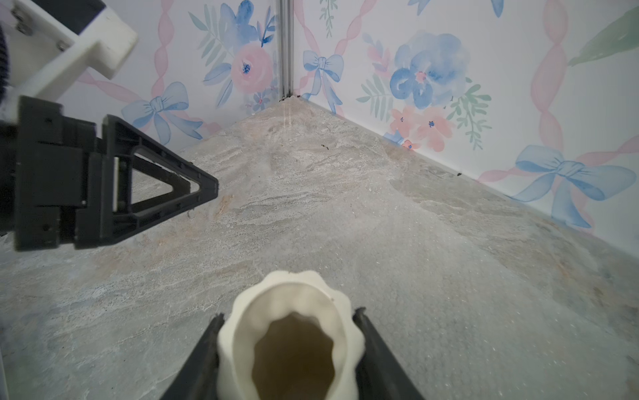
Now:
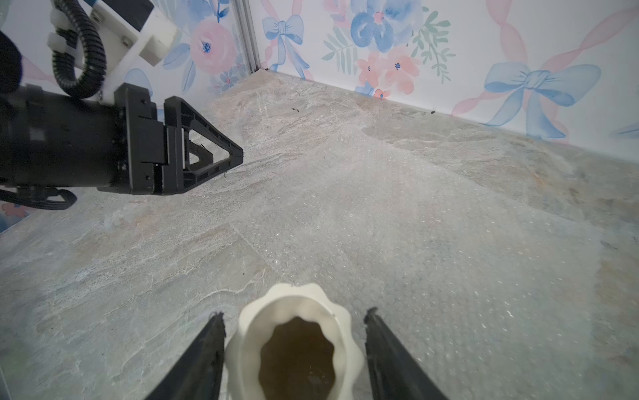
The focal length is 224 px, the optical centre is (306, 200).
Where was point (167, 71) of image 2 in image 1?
[205, 87]
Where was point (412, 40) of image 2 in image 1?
[450, 105]
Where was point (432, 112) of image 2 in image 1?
[459, 174]
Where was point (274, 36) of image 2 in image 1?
[312, 69]
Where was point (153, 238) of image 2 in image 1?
[174, 263]
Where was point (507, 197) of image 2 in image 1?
[532, 285]
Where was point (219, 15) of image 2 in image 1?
[263, 41]
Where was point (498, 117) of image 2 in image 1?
[524, 193]
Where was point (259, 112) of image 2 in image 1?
[290, 143]
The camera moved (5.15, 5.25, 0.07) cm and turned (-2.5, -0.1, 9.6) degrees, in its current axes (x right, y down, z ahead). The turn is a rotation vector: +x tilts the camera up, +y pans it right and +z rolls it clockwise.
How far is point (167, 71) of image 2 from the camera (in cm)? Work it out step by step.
Same point in image 1: (205, 87)
Lens distortion: small, but non-square pixels can throw off triangulation
Depth by eye ≈ 55.9 cm
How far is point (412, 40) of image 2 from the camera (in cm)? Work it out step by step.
Same point in image 1: (450, 105)
Lens distortion: small, but non-square pixels can throw off triangulation
Depth by eye ≈ 46.0 cm
